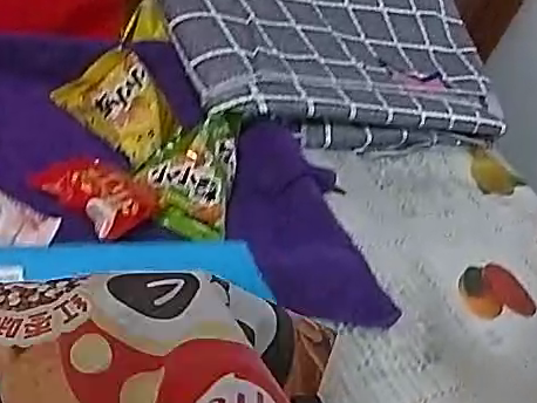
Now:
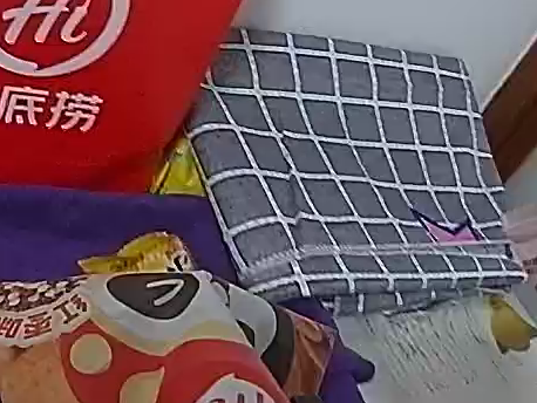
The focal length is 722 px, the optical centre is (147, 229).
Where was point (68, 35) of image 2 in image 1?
out of view
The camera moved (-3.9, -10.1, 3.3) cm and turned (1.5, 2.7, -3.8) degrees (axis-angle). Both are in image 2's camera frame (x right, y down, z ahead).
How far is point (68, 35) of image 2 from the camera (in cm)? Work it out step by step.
Match in image 1: out of view, so can't triangulate
Depth ≈ 36.7 cm
